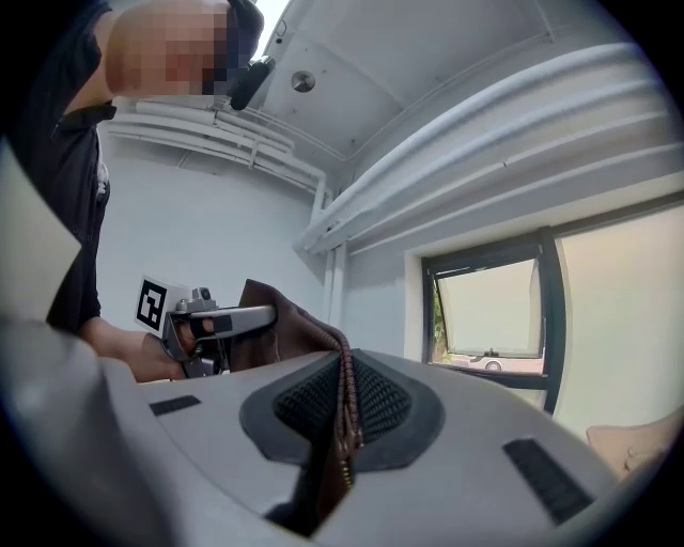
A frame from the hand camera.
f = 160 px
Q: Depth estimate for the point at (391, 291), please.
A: Approx. 1.250 m.
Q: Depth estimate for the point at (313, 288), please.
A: Approx. 1.906 m.
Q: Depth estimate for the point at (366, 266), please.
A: Approx. 1.577 m.
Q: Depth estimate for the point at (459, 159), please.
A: Approx. 0.588 m.
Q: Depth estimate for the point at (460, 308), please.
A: Approx. 1.224 m.
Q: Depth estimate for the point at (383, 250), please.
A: Approx. 1.420 m.
